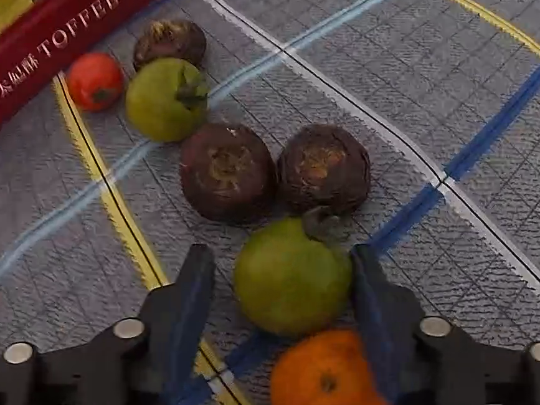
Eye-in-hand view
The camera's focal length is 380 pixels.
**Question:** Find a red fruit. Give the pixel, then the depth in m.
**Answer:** (x=96, y=81), 0.171 m

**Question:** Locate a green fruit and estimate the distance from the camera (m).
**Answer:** (x=291, y=276), 0.100 m

